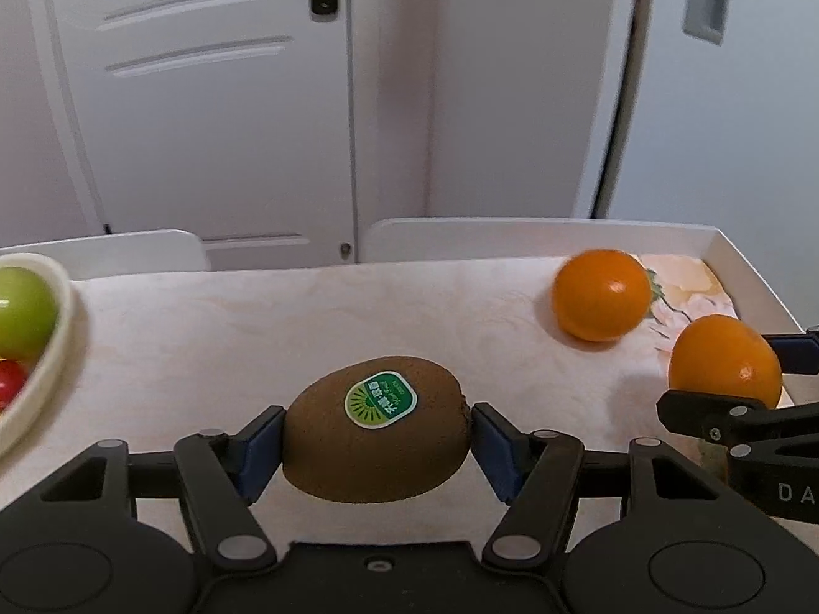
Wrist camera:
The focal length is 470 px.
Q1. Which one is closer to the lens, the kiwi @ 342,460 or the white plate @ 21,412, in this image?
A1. the kiwi

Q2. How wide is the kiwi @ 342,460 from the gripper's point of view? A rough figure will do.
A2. roughly 55 mm

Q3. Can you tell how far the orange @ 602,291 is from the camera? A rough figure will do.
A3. roughly 232 mm

